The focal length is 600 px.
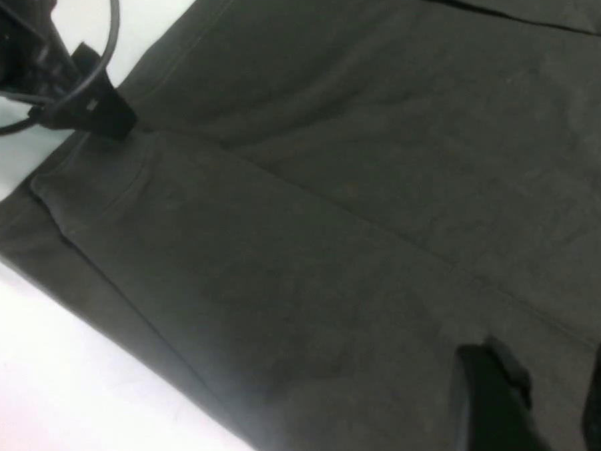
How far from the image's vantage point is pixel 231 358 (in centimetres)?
37.7

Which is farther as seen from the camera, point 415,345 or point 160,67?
point 160,67

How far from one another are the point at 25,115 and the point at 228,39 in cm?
16.6

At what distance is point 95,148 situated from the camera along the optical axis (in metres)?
0.446

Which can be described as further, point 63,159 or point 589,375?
point 63,159

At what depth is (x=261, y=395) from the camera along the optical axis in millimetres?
367

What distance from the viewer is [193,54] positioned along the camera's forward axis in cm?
47.5

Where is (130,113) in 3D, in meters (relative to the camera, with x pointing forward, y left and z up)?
(0.417, 0.117, 0.077)

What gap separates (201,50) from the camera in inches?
18.73

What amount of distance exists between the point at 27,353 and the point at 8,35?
0.198m

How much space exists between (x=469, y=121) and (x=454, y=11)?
0.101 m

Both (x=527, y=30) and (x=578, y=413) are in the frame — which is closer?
(x=578, y=413)

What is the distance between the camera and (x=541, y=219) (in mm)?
396

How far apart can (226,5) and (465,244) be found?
0.272 metres

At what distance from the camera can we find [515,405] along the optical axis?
94 millimetres

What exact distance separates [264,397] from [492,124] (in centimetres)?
24.3

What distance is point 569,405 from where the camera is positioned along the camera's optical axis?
13.68 inches

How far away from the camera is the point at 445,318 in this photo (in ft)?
1.226

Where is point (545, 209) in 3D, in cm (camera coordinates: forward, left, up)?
(39.9, -16.1, 1.1)

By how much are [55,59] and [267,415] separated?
238mm

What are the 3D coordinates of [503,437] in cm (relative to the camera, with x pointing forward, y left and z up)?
(8.5, -2.9, -3.0)
